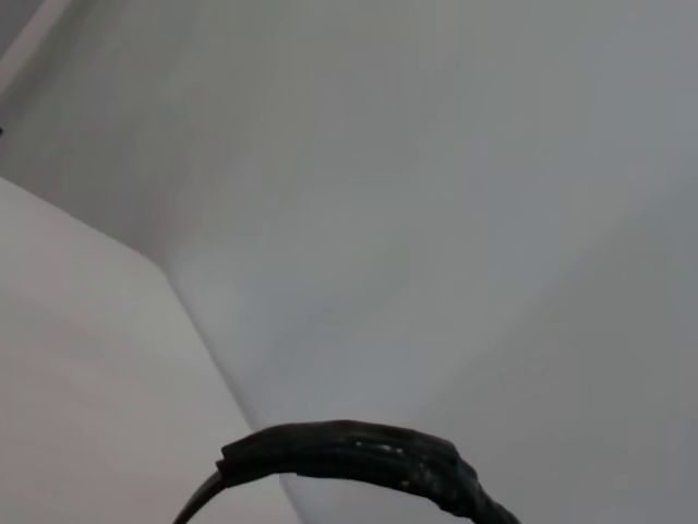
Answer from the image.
- Hey, which is nearer the camera, point (326,394) or point (673,481)?
- point (673,481)
- What's the range from the camera to point (432,44) in millimeters?
- 718 mm
- Based on this photo, what's the distance between point (673,481) and point (329,492) in millimeters?
- 273 mm
- What's the distance from my viewpoint to point (494,68) in millimeters?
- 649 mm
- Depth reading at point (212,18) in millimeters?
- 1065 mm
